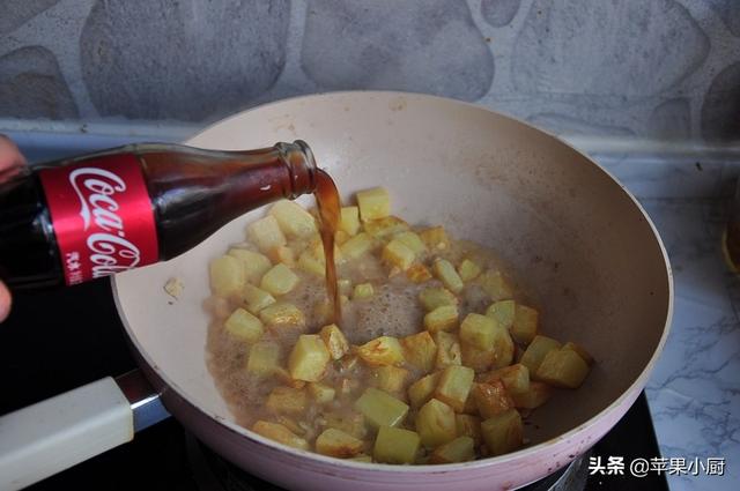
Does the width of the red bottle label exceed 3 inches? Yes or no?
no
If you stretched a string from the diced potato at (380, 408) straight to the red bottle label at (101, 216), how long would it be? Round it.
7 inches
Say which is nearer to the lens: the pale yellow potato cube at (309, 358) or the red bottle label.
the red bottle label
